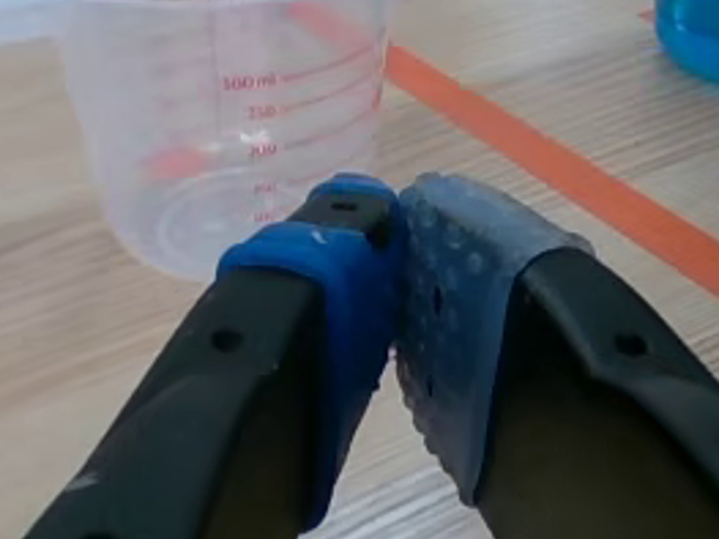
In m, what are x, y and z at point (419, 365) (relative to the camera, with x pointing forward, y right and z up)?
(0.132, 0.007, -0.012)

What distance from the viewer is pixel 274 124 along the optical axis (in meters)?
0.252

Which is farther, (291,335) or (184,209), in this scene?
(184,209)

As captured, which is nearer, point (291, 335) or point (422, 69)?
point (291, 335)

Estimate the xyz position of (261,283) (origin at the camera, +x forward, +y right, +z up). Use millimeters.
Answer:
(107, -10, -1)

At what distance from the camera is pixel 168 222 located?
0.273 metres

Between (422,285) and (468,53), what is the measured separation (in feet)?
0.965

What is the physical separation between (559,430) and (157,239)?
19.3 centimetres

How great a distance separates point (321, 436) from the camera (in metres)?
0.115

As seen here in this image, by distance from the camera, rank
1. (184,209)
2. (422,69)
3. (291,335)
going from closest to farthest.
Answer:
(291,335) → (184,209) → (422,69)

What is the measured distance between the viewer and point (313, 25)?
23.9 cm

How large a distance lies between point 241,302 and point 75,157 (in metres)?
0.261

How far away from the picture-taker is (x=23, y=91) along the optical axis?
1.267 ft

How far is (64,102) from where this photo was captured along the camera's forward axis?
380 mm

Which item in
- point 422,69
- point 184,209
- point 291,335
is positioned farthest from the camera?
point 422,69

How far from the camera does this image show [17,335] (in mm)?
271

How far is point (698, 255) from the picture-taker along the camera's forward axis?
0.977ft

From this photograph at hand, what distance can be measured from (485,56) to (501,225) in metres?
0.300

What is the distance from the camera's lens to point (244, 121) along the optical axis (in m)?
0.249

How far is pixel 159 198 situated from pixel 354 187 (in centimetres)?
14.3

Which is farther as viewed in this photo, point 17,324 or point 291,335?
point 17,324

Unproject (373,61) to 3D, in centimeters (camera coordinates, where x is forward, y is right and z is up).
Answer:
(26.4, 0.3, 5.1)

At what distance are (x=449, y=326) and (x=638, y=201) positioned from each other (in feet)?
0.695
